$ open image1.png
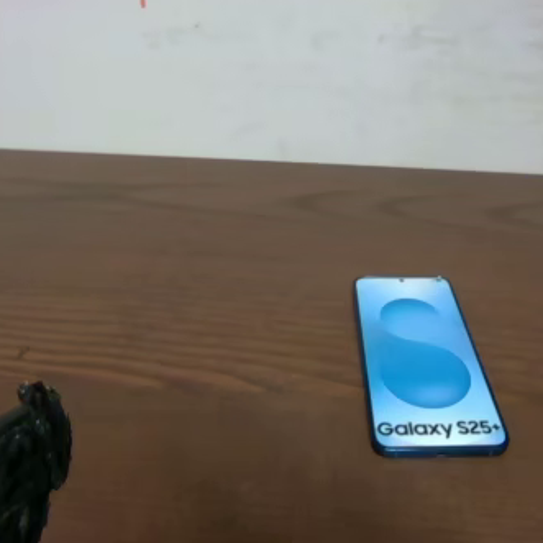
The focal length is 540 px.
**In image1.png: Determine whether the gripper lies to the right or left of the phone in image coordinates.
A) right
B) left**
B)

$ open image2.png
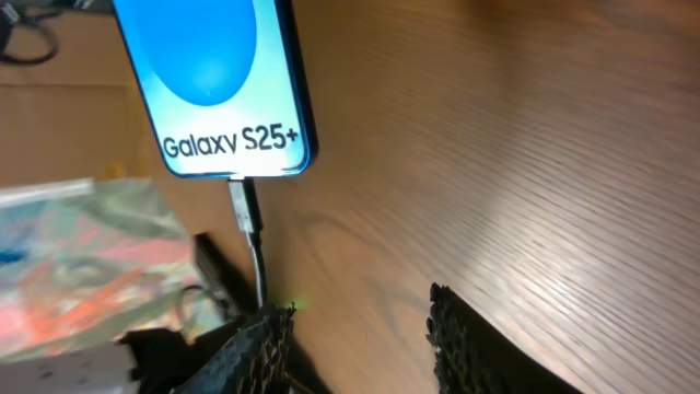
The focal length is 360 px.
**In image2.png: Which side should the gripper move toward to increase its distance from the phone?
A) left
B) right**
B)

